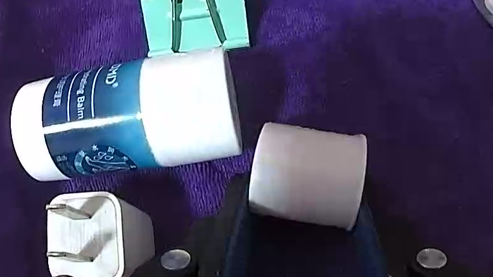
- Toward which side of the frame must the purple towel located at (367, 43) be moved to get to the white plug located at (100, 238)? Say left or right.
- left
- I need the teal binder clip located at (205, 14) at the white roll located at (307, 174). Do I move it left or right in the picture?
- right
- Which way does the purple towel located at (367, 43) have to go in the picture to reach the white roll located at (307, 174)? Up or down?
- down
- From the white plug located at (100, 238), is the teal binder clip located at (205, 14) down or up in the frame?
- up
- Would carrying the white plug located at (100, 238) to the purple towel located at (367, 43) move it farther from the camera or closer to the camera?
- farther
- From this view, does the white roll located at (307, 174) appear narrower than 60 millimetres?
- yes
